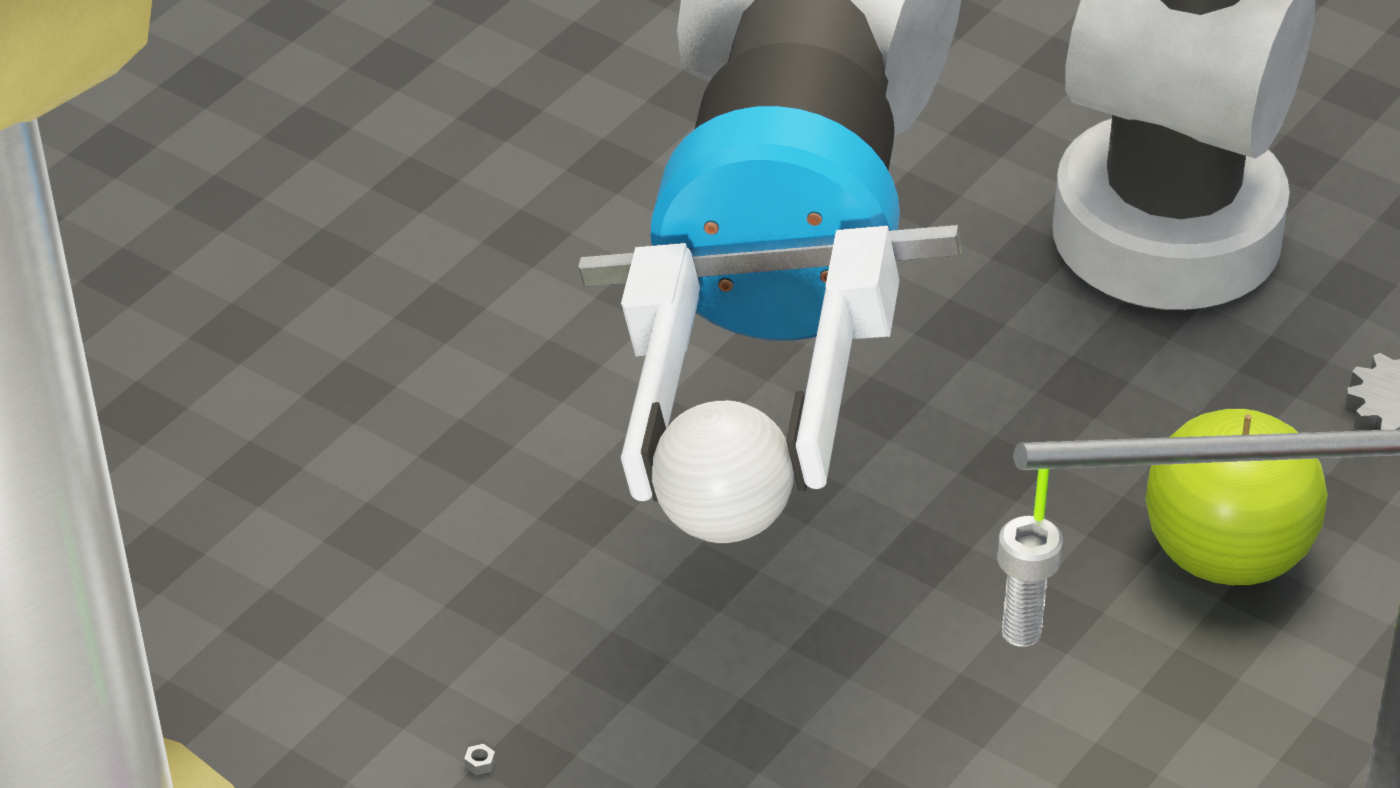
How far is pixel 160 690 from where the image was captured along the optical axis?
1.488 m

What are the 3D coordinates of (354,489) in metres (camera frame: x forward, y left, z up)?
(1.567, 0.132, -0.037)

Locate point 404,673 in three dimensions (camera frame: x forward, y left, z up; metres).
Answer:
(1.496, 0.108, -0.102)

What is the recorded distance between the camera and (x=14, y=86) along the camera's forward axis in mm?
952

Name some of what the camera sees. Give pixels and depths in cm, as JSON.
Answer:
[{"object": "ball", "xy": [722, 471], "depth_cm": 121.1}]

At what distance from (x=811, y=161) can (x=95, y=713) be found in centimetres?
33.8

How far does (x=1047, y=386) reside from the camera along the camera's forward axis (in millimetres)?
1618

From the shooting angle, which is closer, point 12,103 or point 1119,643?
point 12,103

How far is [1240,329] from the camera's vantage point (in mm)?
1645

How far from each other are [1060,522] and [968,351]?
10.2 centimetres

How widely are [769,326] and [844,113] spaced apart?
0.074 meters

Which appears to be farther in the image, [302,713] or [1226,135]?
[1226,135]

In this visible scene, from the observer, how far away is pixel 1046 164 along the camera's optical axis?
67.72 inches

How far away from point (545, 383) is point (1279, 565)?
0.301 metres

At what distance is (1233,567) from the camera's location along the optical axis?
1.507 meters

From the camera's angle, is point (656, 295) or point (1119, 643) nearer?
point (656, 295)

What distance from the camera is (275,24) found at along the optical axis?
1.782 m

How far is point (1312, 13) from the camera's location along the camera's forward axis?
63.78 inches
